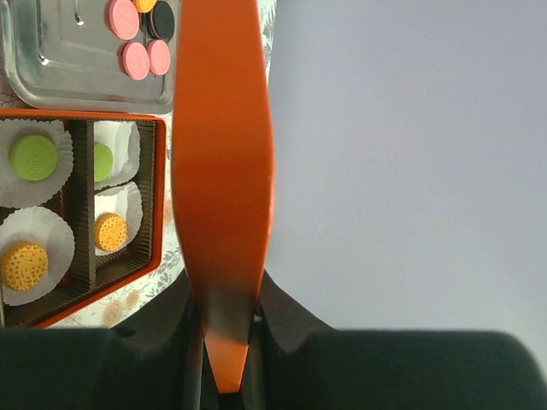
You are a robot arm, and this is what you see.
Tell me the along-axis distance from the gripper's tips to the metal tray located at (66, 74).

Around 27.0 cm

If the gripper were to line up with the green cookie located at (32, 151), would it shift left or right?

Left

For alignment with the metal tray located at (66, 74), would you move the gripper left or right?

Left

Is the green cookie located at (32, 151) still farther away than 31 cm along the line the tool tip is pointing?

No

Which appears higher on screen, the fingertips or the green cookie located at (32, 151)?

The green cookie located at (32, 151)

